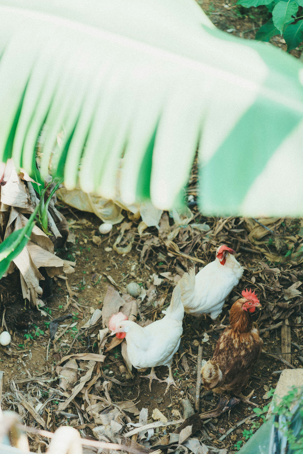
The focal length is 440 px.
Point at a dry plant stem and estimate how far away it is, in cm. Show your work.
Location: (198, 377)
Edge pixels: (196, 411), (200, 345)
Apparent size = √((200 - 196)² + (411 - 345)²) = 66 px
True size ≈ 25.8 cm
Depth = focal length · true size / apparent size = 440 · 25.8 / 66 = 172.0 cm
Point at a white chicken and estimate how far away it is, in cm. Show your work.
Location: (152, 339)
Edge pixels: (137, 368), (178, 288)
Apparent size = √((178 - 137)² + (368 - 288)²) = 90 px
True size ≈ 34.5 cm
Depth = focal length · true size / apparent size = 440 · 34.5 / 90 = 168.7 cm
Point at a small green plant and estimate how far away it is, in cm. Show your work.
Location: (42, 202)
Edge pixels: (37, 169), (46, 234)
Apparent size = √((46 - 37)² + (234 - 169)²) = 66 px
True size ≈ 25.4 cm
Depth = focal length · true size / apparent size = 440 · 25.4 / 66 = 169.3 cm
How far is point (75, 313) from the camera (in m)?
1.908
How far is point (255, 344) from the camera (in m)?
1.603
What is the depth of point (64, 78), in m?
1.022
